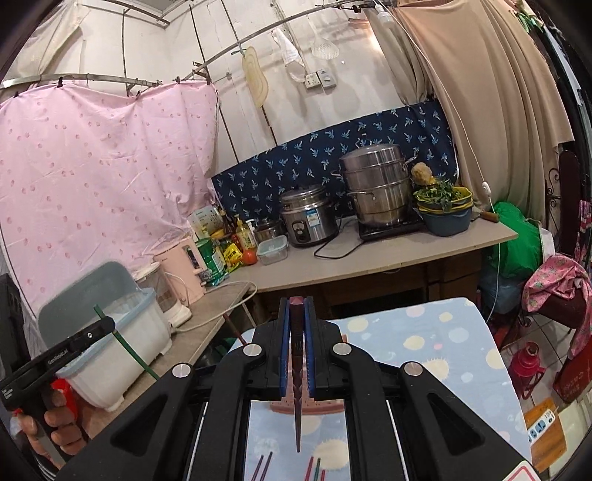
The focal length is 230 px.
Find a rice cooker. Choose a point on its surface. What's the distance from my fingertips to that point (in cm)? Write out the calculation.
Where the fingertips would meet: at (299, 311), depth ≈ 12.9 cm
Rice cooker: at (307, 212), depth ≈ 102.2 cm
Forward = object depth - fingertip depth = 102.2 - 12.9 = 89.3 cm
Right of the fingertips ≈ 4.2 cm
Down from the fingertips ≈ -19.6 cm
Distance = √(forward² + right² + down²) = √(89.3² + 4.2² + (-19.6)²) = 91.5 cm
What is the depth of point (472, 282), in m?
0.777
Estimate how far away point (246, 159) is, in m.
1.272
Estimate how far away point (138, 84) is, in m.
0.799
